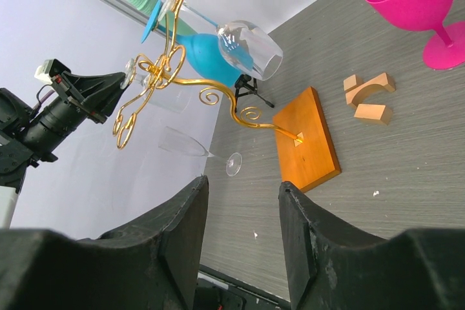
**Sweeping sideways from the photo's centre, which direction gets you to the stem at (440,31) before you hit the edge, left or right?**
right

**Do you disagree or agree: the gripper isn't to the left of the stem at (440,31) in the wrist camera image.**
disagree

